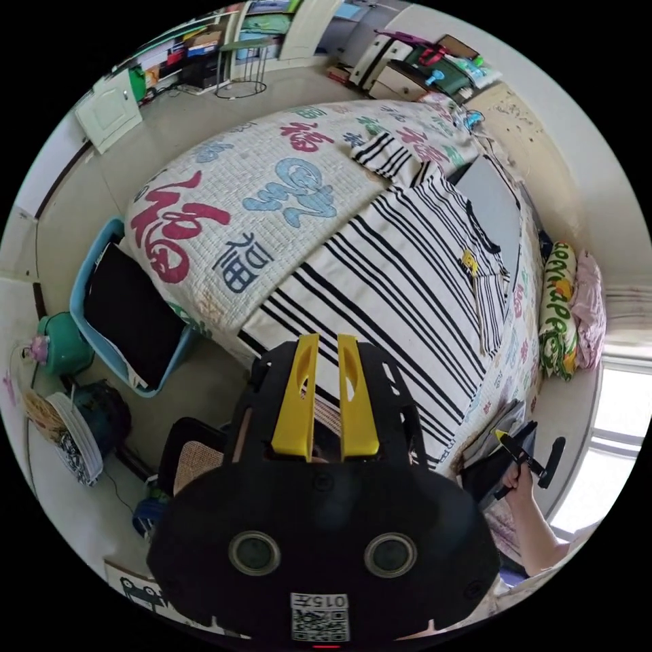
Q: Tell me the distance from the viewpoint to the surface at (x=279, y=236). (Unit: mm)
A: Estimated at 243 millimetres.
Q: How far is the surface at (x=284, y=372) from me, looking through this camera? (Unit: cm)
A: About 9.0 centimetres from the camera.
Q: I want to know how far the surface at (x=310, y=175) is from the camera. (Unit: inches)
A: Estimated at 10.1 inches.
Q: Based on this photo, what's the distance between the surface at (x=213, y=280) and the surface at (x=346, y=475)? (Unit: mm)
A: Looks like 257 millimetres.
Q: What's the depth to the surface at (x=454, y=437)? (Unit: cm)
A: About 38.6 centimetres from the camera.
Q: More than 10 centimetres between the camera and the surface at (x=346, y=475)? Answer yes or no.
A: No.
